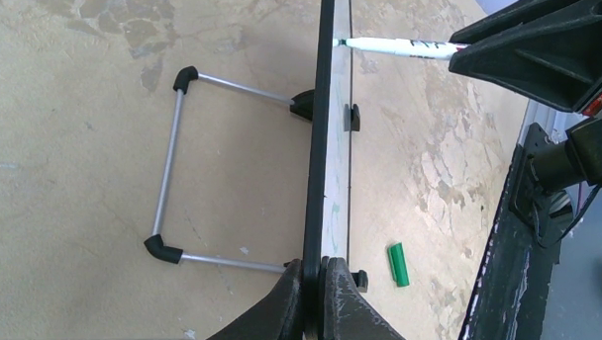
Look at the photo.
[request] Between the spot at pixel [184, 305] and the spot at pixel [498, 191], what's closest to the camera? Tell me briefly.
[reply] the spot at pixel [184, 305]
[request] Given the spot at pixel [484, 303] and the spot at pixel [387, 314], return the one closer to the camera. Tell me briefly.
[reply] The spot at pixel [387, 314], it seems.
[request] What is the depth value of the spot at pixel [161, 213]? Tell me briefly.
[reply] Somewhere near 30.5 centimetres.
[request] From the camera's point of view, which is nearer: the spot at pixel [522, 39] or the spot at pixel [280, 321]? Answer in a sentence.
[reply] The spot at pixel [280, 321] is closest.
[request] Length of the straight line joining the spot at pixel [280, 321] and the spot at pixel [522, 39]? Answer in a sentence.
[reply] It's about 21.0 centimetres.
[request] So how far is the spot at pixel [484, 303] from the spot at pixel [161, 213]? Tell me briefly.
[reply] Around 34.7 centimetres.
